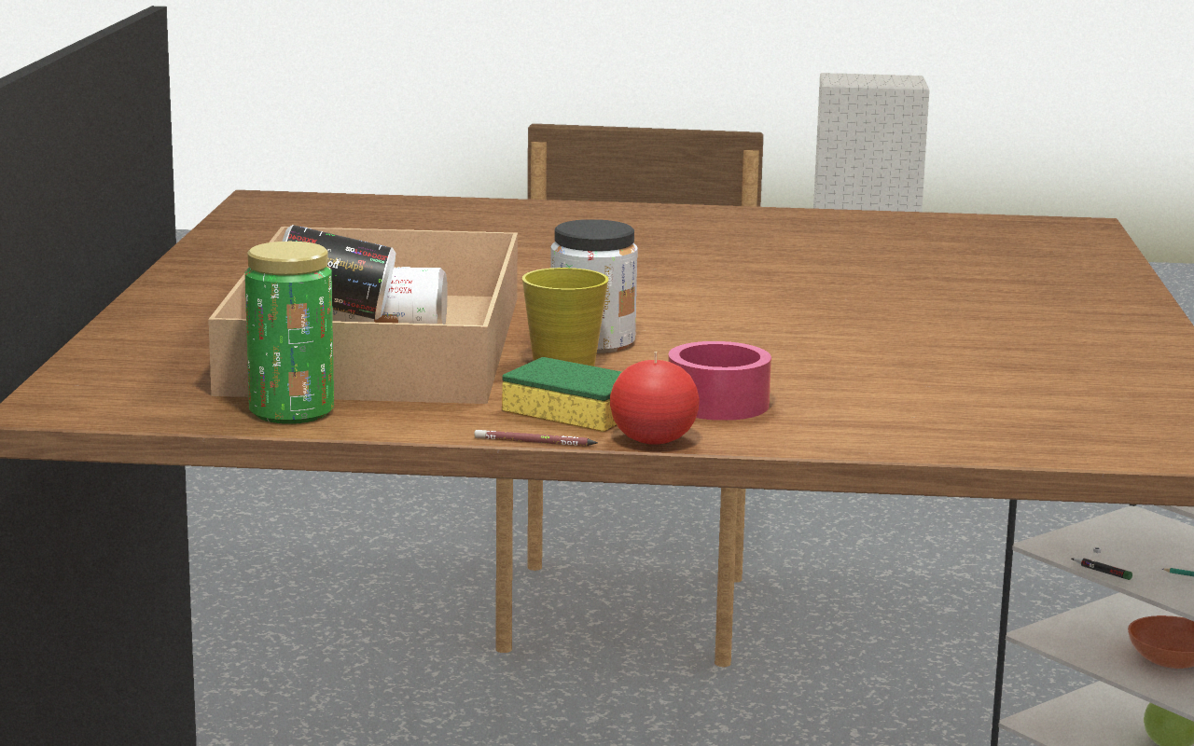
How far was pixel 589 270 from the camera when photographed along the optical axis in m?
2.137

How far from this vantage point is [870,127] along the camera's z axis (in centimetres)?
493.8

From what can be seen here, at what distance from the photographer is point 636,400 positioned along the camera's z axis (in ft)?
6.177

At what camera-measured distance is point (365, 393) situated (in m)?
2.025

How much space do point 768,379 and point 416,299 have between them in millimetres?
404

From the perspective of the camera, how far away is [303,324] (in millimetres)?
1927

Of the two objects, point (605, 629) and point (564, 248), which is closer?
point (564, 248)

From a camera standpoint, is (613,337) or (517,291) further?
(517,291)

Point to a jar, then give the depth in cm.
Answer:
(289,332), 192.5 cm

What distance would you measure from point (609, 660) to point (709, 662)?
17.1 centimetres

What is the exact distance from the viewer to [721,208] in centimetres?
284.3

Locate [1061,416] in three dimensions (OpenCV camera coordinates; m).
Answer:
(0.433, 0.040, 2.018)

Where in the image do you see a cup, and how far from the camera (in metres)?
(564, 312), 2.076 metres

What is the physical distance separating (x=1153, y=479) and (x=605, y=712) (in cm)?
177.3

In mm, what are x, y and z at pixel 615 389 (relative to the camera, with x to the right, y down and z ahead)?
(16, 14, 1904)

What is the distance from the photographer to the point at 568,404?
196.0 centimetres

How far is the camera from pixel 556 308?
2.075 meters

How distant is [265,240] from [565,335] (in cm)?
67.1

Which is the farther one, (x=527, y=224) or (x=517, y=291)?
(x=527, y=224)
